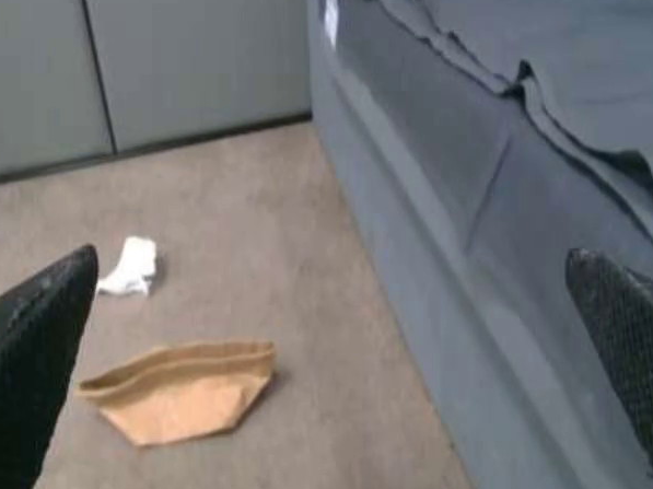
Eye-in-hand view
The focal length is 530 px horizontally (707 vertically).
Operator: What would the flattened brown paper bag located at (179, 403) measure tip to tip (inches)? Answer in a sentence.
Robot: The maximum extent of the flattened brown paper bag located at (179, 403) is roughly 8.1 inches.
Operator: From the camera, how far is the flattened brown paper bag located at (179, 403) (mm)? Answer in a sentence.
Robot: Seen from the camera, the flattened brown paper bag located at (179, 403) lies at a depth of 601 millimeters.
